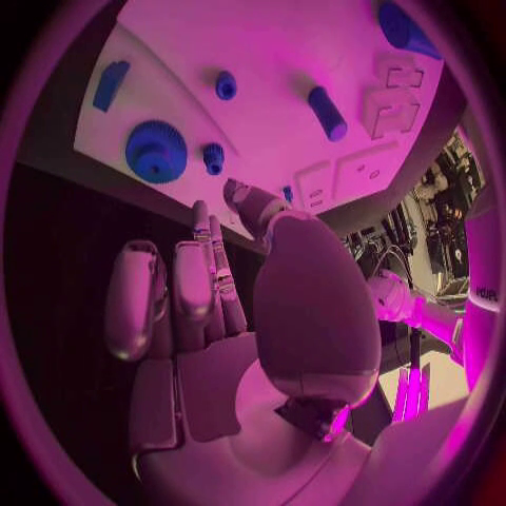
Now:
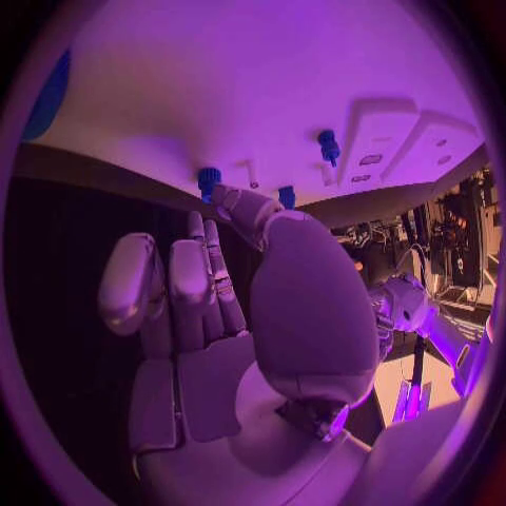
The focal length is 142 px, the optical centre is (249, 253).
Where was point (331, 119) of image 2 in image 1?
[287, 181]
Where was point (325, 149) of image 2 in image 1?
[286, 195]
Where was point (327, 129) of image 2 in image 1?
[286, 185]
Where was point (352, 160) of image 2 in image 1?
[305, 196]
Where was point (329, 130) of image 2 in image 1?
[287, 185]
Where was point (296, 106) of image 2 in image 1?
[269, 181]
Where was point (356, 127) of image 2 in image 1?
[299, 182]
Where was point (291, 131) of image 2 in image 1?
[269, 189]
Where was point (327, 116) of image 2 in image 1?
[284, 181]
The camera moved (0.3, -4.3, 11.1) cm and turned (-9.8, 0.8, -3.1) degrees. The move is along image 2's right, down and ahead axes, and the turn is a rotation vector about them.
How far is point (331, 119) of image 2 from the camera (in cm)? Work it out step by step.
Same point in image 1: (287, 181)
Lens distortion: too large to triangulate
Estimated depth ≈ 7.0 cm
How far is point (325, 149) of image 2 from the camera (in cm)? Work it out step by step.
Same point in image 1: (286, 195)
Lens distortion: too large to triangulate
Estimated depth ≈ 8.5 cm
